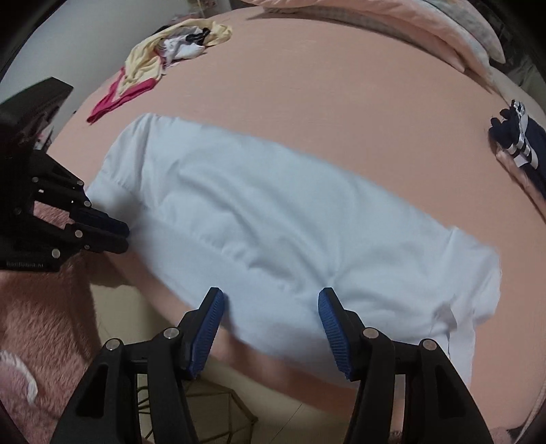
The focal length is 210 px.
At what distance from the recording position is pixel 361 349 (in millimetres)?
65

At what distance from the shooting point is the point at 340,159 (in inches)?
6.56

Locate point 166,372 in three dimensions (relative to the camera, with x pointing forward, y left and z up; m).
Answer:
(0.053, 0.035, -0.047)

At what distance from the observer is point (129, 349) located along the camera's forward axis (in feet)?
0.199

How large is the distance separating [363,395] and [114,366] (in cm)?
8.5

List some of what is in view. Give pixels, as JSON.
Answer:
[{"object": "pink bed sheet", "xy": [324, 102]}, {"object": "white garment", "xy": [273, 222]}]

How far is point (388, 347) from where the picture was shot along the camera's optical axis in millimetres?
61

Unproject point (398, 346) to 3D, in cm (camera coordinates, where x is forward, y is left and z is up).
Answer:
(6.5, -5.3, -4.6)

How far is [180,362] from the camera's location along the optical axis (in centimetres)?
6.1

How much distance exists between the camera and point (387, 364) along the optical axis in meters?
0.054

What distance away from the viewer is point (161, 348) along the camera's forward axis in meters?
0.062

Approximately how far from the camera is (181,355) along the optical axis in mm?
64

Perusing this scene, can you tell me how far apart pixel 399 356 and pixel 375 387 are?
22mm

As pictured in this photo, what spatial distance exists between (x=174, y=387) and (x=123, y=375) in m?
0.023
